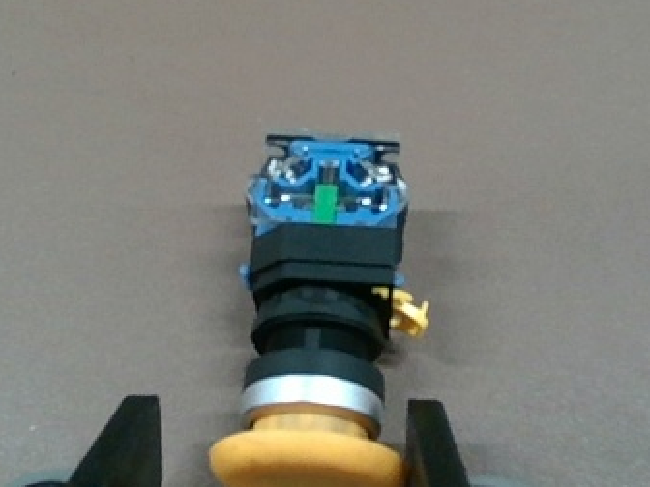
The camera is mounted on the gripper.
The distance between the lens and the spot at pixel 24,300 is 19cm.
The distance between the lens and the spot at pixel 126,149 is 21cm.
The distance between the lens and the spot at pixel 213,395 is 18cm.
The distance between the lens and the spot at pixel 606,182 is 20cm.
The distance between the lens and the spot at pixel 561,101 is 22cm.
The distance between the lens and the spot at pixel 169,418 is 18cm.
